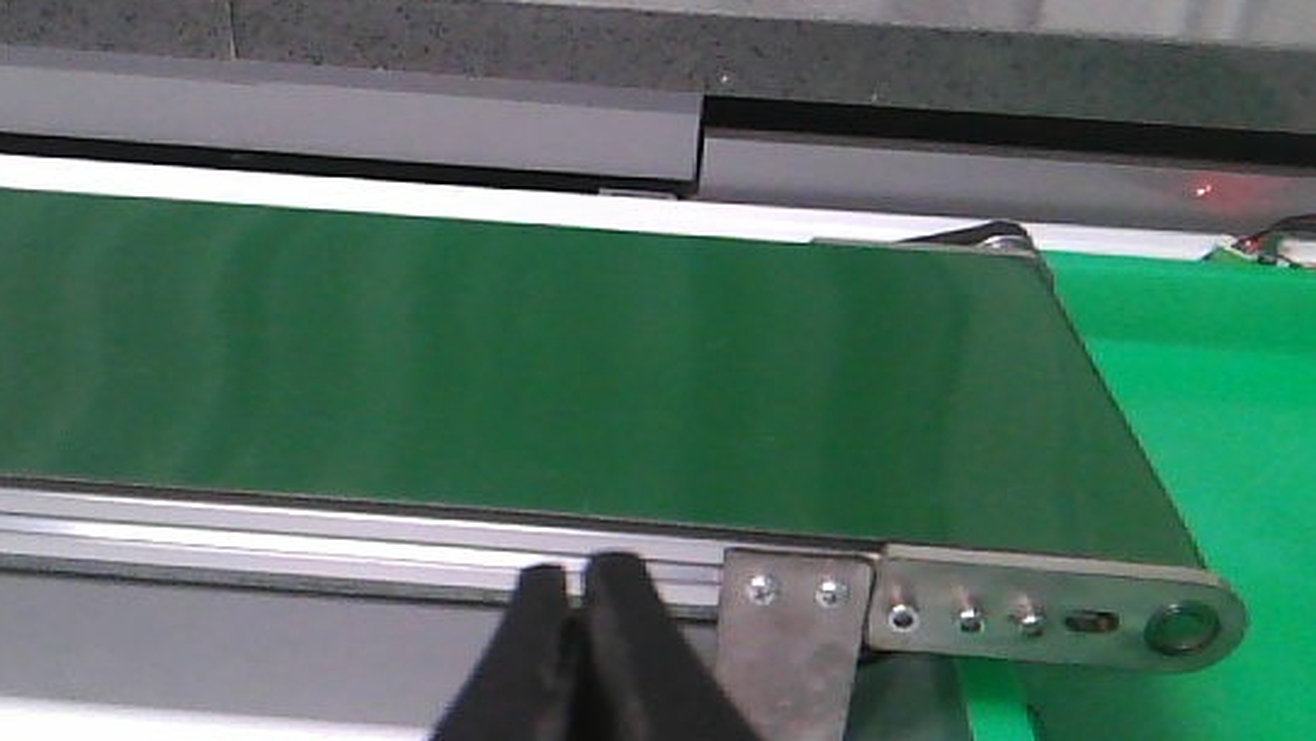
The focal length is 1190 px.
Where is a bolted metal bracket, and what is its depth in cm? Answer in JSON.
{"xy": [792, 606], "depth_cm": 27.4}
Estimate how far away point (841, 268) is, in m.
0.381
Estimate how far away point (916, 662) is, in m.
0.333
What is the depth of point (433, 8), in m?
0.535
